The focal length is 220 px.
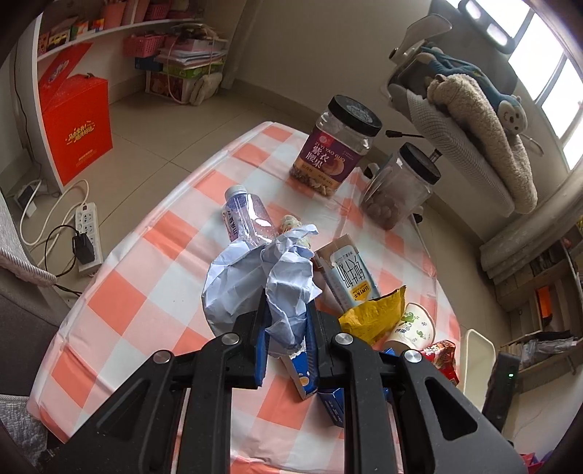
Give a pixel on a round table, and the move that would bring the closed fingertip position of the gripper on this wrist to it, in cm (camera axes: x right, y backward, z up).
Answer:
(152, 291), offset (-15.2, -8.8, -2.2)

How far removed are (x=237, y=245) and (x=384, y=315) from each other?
217 mm

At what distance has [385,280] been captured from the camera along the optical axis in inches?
13.99

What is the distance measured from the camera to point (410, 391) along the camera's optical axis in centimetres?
5.0

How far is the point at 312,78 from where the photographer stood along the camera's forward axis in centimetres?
94.9

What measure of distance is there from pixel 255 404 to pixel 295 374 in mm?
56

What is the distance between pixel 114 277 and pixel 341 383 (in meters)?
0.259

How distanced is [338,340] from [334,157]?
1.065 ft

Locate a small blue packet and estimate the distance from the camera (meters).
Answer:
(302, 372), 0.212 meters

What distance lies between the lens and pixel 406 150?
33.0 cm

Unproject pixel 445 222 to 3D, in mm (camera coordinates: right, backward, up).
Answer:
(1046, -1208, 121)

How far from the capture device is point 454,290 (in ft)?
2.882

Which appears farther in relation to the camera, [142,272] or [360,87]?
[360,87]

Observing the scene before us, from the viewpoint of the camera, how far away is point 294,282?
0.337ft

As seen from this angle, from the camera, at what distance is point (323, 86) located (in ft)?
3.187

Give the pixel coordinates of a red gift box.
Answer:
[78,127]

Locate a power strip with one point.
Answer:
[90, 232]

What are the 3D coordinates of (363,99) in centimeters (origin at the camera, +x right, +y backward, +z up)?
(40.2, -95.6, 74.0)

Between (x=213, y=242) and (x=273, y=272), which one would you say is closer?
(x=273, y=272)

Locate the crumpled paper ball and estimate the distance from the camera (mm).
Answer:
(262, 277), 110 mm

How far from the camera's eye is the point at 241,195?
281mm

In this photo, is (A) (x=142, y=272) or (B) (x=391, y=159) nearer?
(A) (x=142, y=272)
